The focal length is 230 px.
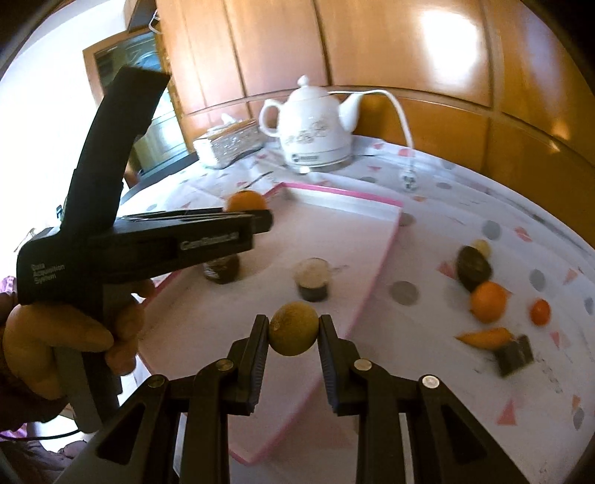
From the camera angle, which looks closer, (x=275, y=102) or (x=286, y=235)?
(x=286, y=235)

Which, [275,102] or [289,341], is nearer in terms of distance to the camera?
[289,341]

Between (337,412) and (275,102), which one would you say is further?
(275,102)

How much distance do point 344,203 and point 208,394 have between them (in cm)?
28.4

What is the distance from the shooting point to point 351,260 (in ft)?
0.778

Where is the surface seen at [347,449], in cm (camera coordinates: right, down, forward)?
(3.8, 13.1, 11.4)

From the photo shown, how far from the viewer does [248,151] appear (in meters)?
0.599

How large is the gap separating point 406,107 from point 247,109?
0.588m

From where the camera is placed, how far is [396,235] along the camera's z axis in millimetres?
255

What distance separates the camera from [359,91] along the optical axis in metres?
0.402

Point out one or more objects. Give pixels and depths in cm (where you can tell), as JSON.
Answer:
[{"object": "orange", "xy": [247, 201], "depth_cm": 18.6}, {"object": "dark chunk", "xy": [514, 356]}, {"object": "dark avocado", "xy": [472, 267], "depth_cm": 17.8}, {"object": "carrot", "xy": [483, 337]}, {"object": "small yellow-green fruit", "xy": [293, 328], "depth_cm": 10.6}, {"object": "small red fruit", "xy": [540, 311]}]

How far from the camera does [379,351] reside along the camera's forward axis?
16.5 cm

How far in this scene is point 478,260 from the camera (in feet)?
0.594

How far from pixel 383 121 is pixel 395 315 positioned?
433 mm

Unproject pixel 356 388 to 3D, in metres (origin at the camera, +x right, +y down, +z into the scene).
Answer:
(0.023, 0.046, 0.071)

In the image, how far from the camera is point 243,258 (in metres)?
0.269

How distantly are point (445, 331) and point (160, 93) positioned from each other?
257 mm

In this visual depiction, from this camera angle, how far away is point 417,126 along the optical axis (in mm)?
360
